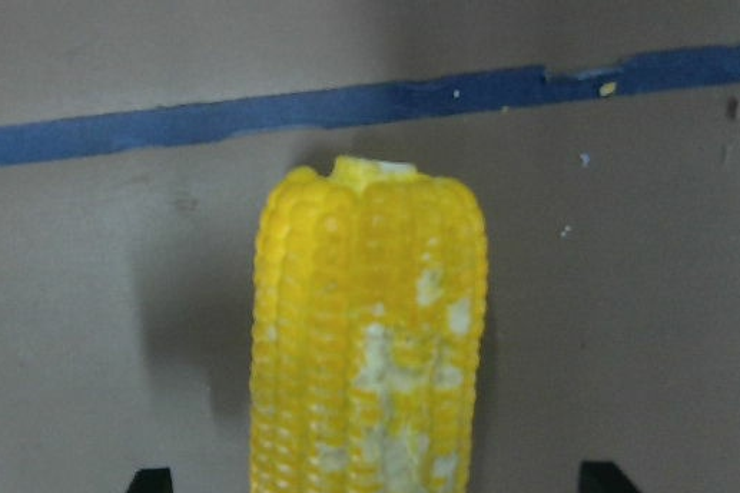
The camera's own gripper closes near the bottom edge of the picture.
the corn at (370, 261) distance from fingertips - 6.0 cm
